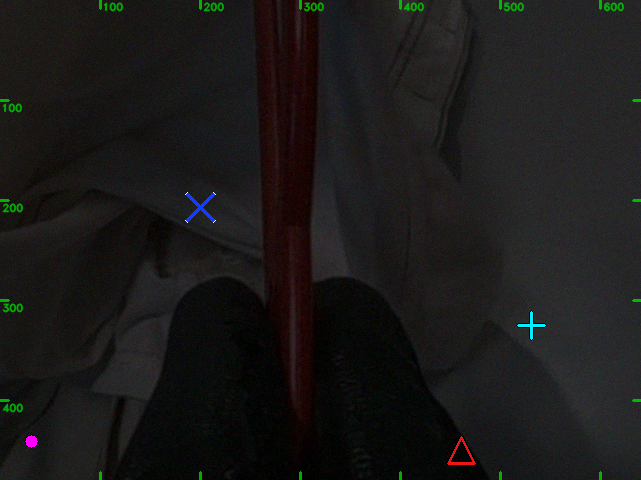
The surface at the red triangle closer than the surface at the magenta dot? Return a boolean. true
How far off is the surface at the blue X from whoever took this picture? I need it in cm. 26.9
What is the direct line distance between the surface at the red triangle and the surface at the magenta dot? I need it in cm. 30.8
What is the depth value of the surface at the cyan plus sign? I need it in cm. 27.6
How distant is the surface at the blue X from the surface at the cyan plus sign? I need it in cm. 13.0
